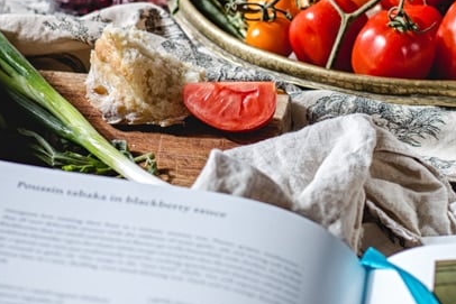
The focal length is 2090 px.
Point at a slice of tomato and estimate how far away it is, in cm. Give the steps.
Pixel: (231, 103)
Edges: (182, 101), (274, 106)
Size in pixels = √((274 - 182)² + (106 - 101)²) = 92 px
Actual size ≈ 5.2 cm
Depth = focal length × actual size / size in pixels = 2090 × 5.2 / 92 = 118.1 cm
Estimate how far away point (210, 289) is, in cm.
101.4
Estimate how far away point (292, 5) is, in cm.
129.0
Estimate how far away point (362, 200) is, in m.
1.101
